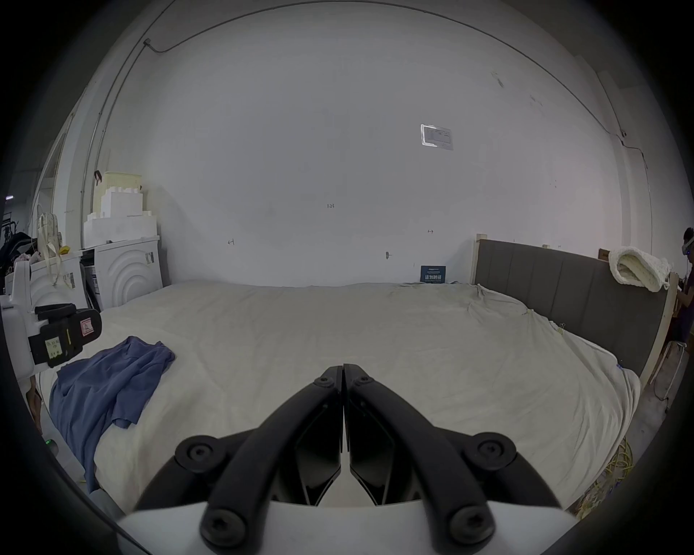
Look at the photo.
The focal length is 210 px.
What's the camera's distance to the surface at (314, 290)?
A) 108.1 cm
B) 521.9 cm
C) 1147.0 cm
D) 237.5 cm
A
How far from the camera would you say the surface at (217, 180) is?
A) 65.1 cm
B) 108.0 cm
B
Under 60 cm from the camera, the surface at (472, 393)?
A) No
B) Yes
B
the depth at the surface at (489, 172)?
A) 109.3 cm
B) 200.6 cm
A
Work out how far the surface at (314, 290) is from the surface at (407, 158).
A) 33.9 cm
B) 48.0 cm
C) 68.0 cm
D) 96.2 cm
D
Compute the depth of the surface at (261, 198) in camera coordinates.
A) 112.3 cm
B) 210.2 cm
A
What's the z-distance of the surface at (445, 263) from the camera?
A) 123.3 cm
B) 67.5 cm
A
